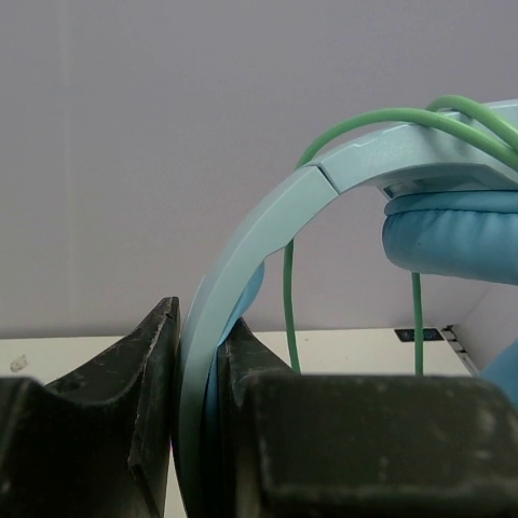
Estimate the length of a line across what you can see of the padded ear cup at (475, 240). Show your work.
Actual size ≈ 2.3 cm
Edges: (475, 192), (475, 278)
Size in the image = 278 − 192 = 86 px
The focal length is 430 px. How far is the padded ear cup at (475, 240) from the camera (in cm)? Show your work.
Distance = focal length × actual size / size in the image = 430 × 2.3 / 86 = 11.5 cm
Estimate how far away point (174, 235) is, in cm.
62.6
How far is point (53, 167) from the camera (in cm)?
52.0
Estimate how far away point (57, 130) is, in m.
0.490
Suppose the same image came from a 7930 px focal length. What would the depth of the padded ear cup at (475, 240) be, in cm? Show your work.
Distance = focal length × actual size / size in the image = 7930 × 2.3 / 86 = 212.1 cm
